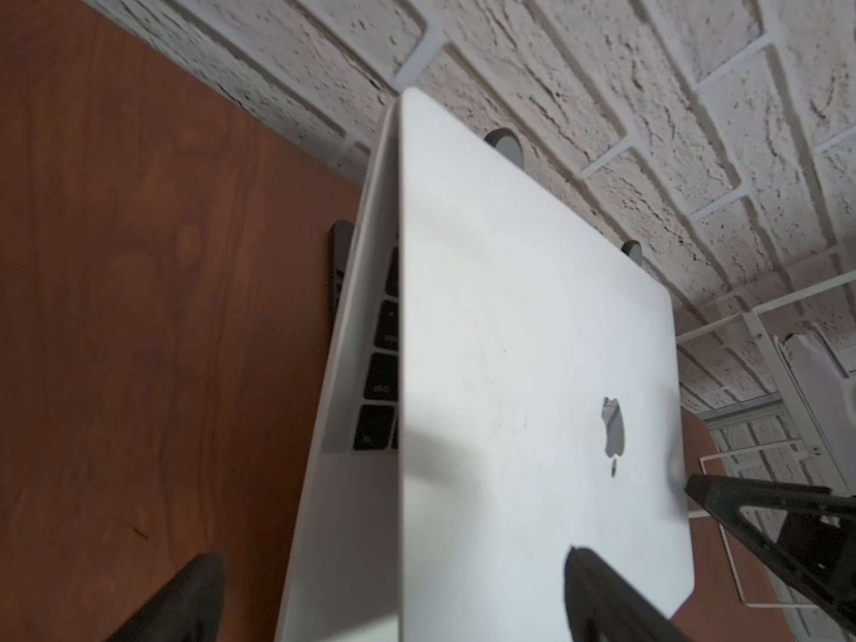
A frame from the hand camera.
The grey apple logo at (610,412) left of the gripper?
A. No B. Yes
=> A
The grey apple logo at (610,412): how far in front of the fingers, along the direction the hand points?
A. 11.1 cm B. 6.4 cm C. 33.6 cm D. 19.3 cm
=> A
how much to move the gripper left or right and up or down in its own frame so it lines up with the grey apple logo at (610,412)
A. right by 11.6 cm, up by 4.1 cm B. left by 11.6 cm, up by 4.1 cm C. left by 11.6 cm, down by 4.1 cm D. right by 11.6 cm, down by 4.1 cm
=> D
